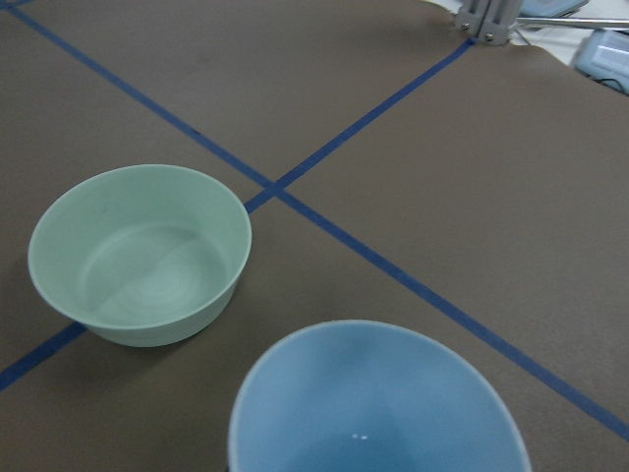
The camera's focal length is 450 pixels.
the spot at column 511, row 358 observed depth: 28.0 centimeters
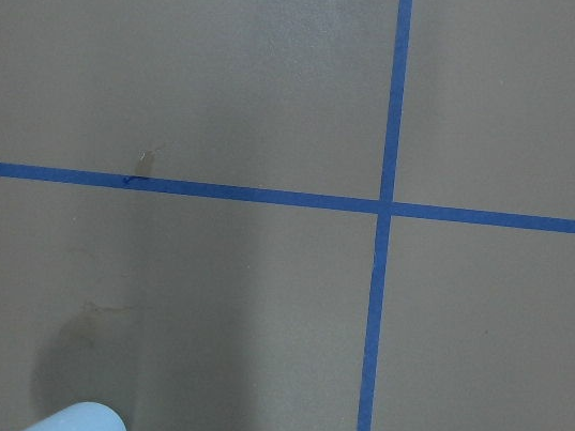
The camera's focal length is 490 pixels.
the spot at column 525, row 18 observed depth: 36.4 centimeters
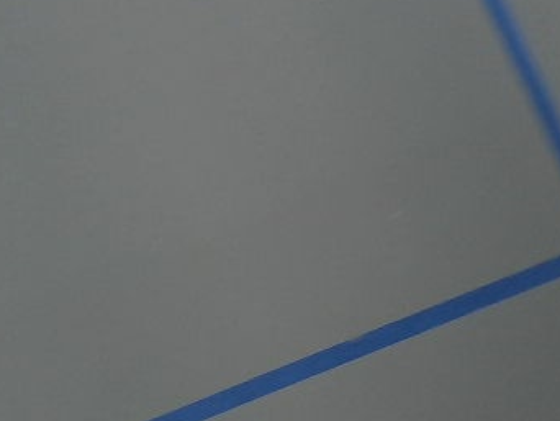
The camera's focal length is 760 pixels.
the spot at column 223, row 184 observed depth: 38.8 centimeters
